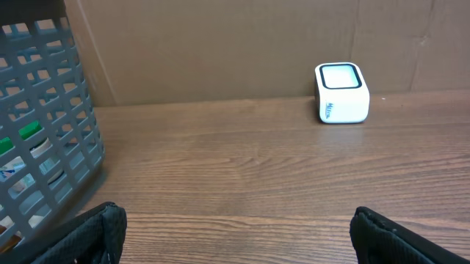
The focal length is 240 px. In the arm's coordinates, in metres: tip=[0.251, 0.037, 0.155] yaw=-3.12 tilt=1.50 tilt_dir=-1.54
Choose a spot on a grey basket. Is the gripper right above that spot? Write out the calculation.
Grey basket: at (44, 132)
Spot straight below the gripper: below the image
Error right in the image ≈ -0.218 m
Error up in the image ≈ 0.160 m
Image right, in the arm's axes = (cos(yaw), sin(yaw)) = (cos(-3.12), sin(-3.12)) = (-1.000, -0.022)
Image up, in the arm's axes = (-sin(yaw), cos(yaw)) = (0.022, -1.000)
Move = error right · image right + error up · image up = -0.218 · (-1.000, -0.022) + 0.160 · (0.022, -1.000) = (0.222, -0.155) m
New position = tip + move = (0.251, 0.037) + (0.222, -0.155) = (0.473, -0.118) m
Distance to move = √(0.222² + (-0.155)²) = 0.271 m
Lined up (within 0.02 m)? 0.271 ≥ 0.02, so no
